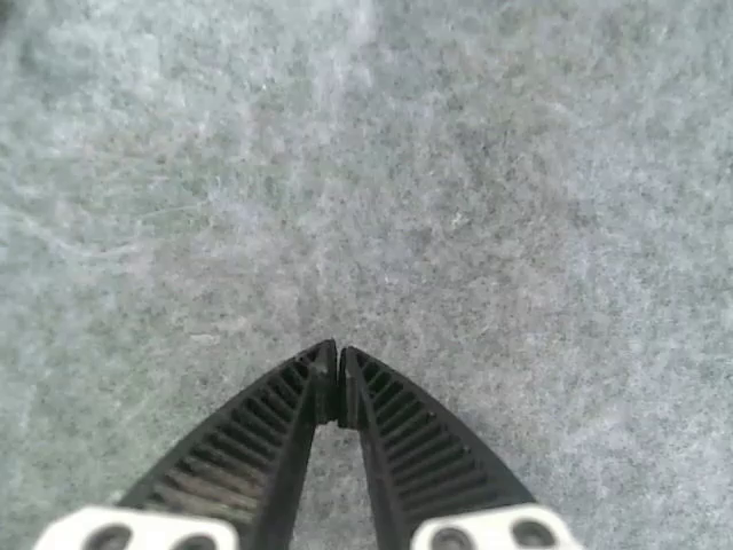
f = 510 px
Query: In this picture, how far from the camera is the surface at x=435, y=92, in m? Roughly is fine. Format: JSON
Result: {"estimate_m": 0.13}
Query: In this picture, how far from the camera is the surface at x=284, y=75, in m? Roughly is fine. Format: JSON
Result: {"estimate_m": 0.12}
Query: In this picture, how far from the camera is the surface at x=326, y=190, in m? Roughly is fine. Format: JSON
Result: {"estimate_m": 0.13}
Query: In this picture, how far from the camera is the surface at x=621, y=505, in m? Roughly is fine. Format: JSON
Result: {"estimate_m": 0.15}
